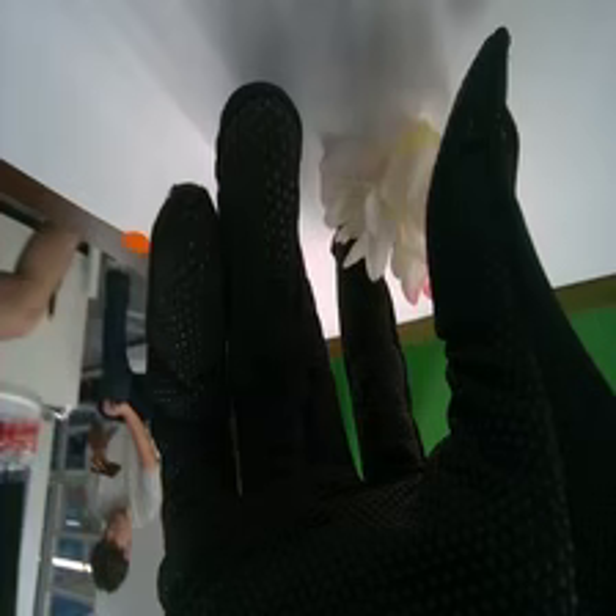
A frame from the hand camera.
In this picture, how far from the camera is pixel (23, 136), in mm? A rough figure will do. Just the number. 128
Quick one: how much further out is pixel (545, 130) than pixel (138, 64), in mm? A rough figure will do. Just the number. 25
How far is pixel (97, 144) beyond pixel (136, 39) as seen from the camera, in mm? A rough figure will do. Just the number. 30
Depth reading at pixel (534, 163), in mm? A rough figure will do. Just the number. 148
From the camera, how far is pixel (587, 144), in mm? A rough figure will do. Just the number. 140
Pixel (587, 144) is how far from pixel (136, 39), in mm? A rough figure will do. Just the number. 188
